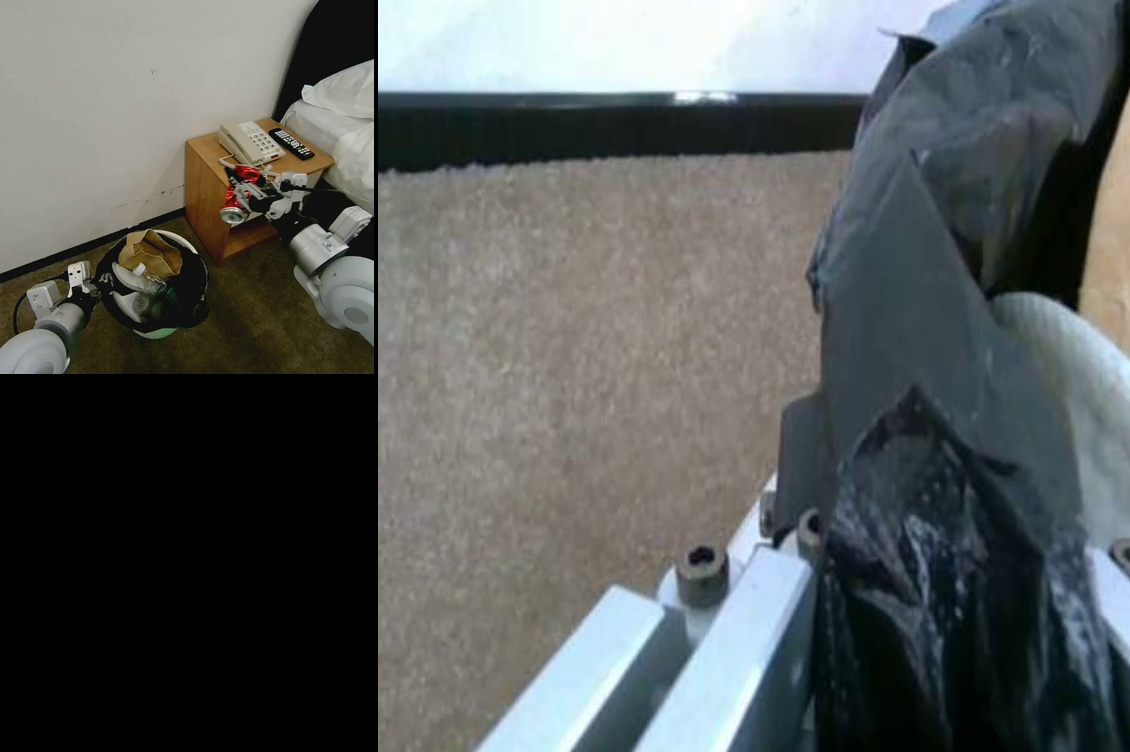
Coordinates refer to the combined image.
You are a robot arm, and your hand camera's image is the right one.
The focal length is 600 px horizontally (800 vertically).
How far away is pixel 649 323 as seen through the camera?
19.18 inches

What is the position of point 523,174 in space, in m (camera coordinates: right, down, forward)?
(-0.183, -0.121, 0.499)

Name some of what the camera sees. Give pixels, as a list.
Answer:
- black bag (955,465)

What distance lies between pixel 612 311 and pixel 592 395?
0.06 meters

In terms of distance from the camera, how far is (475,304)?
45.2 centimetres

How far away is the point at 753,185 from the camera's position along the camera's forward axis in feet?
1.86

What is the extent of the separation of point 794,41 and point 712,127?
3.56 inches

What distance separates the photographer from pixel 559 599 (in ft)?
1.31

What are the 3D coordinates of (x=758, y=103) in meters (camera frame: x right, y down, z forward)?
(0.005, -0.184, 0.540)

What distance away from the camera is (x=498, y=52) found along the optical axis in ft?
1.44

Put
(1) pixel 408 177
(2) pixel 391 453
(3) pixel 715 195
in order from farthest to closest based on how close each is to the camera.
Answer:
(3) pixel 715 195 → (1) pixel 408 177 → (2) pixel 391 453

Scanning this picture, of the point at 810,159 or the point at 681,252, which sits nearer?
the point at 681,252

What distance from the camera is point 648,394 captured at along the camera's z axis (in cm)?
46.5

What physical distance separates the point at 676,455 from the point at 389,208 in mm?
245

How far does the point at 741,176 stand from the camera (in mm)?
566

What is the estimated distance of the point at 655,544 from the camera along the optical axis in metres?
0.43

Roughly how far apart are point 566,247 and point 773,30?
21.5cm

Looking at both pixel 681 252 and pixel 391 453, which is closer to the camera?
pixel 391 453
